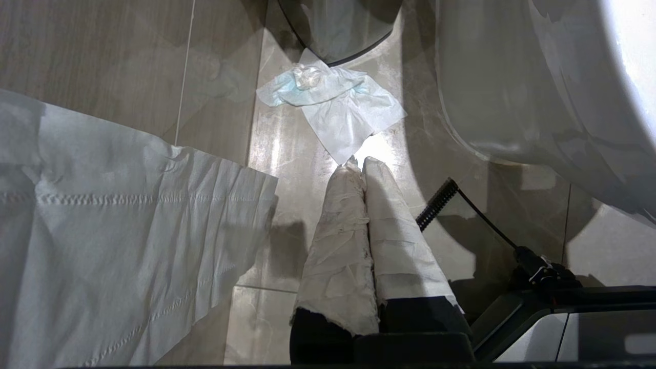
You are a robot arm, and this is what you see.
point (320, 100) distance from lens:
24.7 inches
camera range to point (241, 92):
22.0 inches
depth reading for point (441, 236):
24.5 inches
